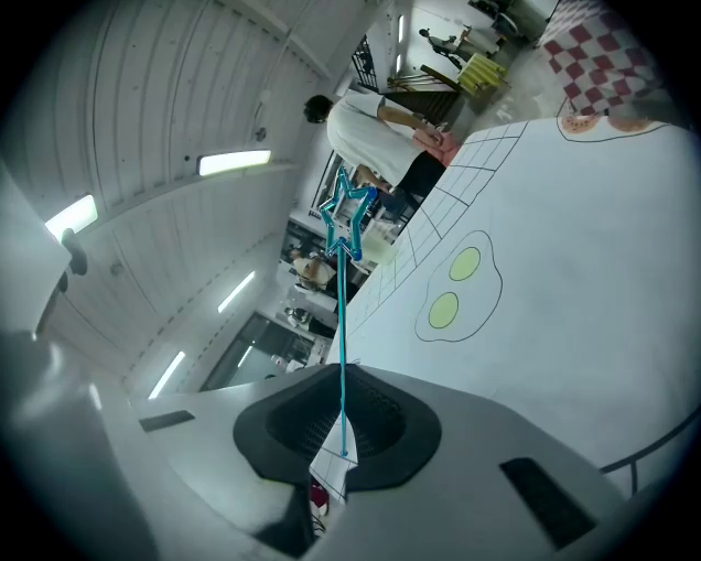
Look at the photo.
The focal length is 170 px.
1. Which is farther away in this picture, the spot at (368, 254) or the spot at (266, 154)?
The spot at (266, 154)
2. Which is farther away in this picture, the spot at (233, 309) or the spot at (309, 345)?
The spot at (309, 345)
3. Which is farther away in this picture, the spot at (385, 204) or the spot at (230, 187)?
The spot at (385, 204)
4. What's the depth of the spot at (203, 279) in this frame? Roughly is fine.
2.4 m
5. What's the length of the vector from the spot at (230, 187) to the spot at (309, 345)? Roughly is fine.
4.6 m
